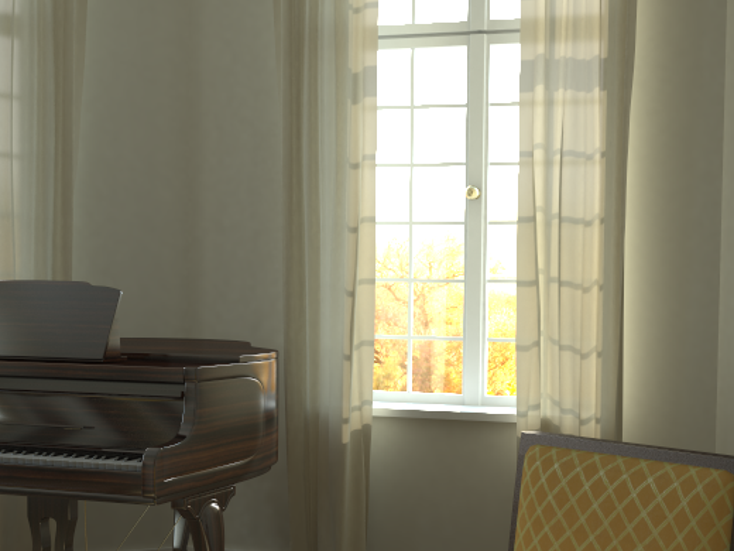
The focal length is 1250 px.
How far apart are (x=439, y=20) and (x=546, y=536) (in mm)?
4030

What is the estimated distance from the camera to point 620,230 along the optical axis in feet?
18.0

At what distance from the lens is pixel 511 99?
6.19 m

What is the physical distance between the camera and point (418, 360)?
6.35 m

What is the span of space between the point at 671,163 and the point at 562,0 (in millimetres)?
865

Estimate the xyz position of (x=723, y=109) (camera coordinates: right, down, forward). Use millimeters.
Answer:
(1572, -737, 5465)

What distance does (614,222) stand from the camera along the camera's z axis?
552 cm

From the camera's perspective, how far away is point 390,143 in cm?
644

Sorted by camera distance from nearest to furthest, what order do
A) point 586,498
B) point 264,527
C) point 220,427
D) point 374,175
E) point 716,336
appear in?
point 586,498 < point 220,427 < point 716,336 < point 374,175 < point 264,527

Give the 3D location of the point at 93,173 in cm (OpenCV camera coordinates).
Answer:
(-132, -49, 636)

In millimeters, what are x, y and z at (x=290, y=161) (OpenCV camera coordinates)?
(-357, -534, 6060)

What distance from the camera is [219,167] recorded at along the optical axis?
254 inches

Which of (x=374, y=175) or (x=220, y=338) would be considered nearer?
(x=374, y=175)

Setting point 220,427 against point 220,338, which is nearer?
point 220,427

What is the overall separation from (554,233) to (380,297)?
1174 millimetres

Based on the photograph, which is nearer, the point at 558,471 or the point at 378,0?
the point at 558,471

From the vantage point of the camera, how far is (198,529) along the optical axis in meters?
4.31

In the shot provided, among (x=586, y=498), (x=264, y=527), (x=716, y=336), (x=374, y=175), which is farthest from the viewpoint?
(x=264, y=527)

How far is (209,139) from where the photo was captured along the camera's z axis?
6484 mm

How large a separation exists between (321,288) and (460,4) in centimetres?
158

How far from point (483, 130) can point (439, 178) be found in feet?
1.09

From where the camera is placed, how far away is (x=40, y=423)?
4.48 m

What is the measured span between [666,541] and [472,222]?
3.81m
